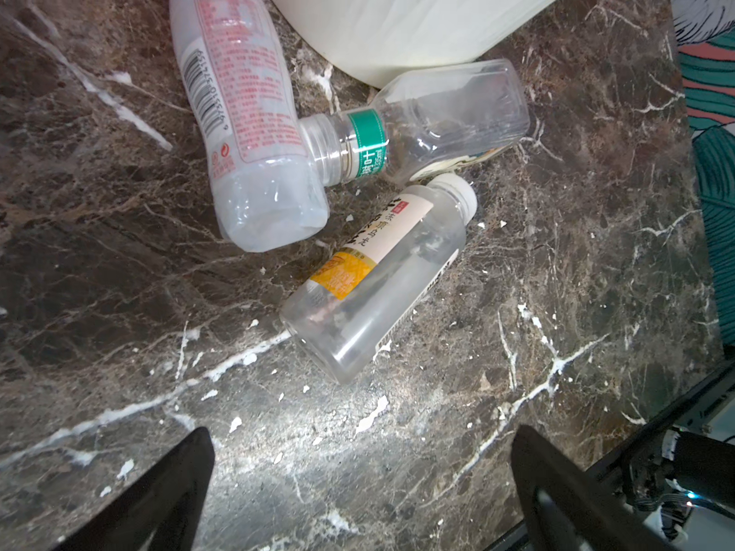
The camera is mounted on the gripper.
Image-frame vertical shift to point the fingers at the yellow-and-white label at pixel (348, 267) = up
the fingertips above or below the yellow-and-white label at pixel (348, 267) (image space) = below
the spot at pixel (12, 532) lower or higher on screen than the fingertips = lower
